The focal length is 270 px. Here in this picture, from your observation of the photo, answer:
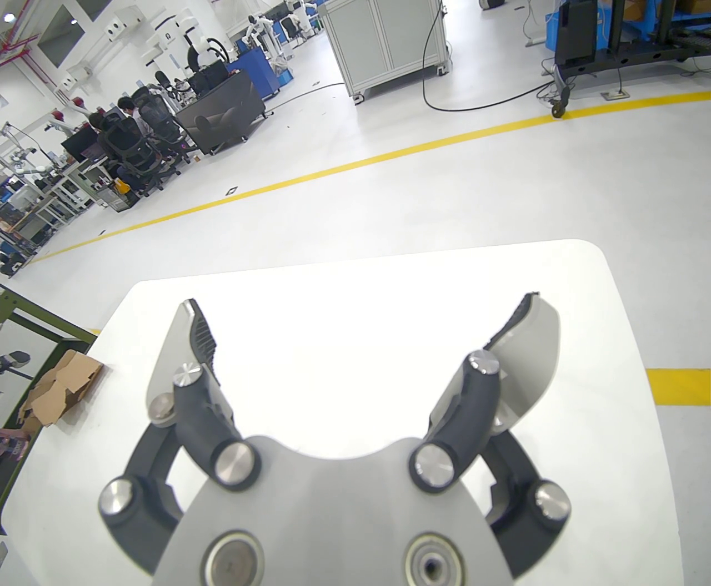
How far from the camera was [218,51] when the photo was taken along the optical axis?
2.663 metres

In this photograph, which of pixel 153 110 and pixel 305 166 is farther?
pixel 153 110

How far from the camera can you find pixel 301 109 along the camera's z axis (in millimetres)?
3033

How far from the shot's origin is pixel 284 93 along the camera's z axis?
3.695m

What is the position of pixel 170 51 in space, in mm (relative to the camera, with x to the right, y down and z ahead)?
(-1949, -2573, 2778)

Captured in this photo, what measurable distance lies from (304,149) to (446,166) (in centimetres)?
133.5

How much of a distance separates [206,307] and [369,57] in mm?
2454

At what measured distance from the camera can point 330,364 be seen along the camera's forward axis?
1.176 feet

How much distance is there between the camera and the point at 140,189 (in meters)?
3.289

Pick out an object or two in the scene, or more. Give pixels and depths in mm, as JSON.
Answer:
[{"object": "carton", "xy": [63, 386], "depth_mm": 499}]

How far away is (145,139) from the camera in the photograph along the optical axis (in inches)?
117.83

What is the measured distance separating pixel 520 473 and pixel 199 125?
369.4cm

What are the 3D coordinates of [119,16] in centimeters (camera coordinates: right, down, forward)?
(-359.8, -423.6, 372.1)

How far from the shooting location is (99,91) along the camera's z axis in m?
4.400

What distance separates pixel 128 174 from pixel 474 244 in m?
4.002

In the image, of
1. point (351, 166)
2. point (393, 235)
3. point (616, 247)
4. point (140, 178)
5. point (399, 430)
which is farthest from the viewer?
point (140, 178)

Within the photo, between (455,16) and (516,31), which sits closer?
(516,31)

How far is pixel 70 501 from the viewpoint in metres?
0.382
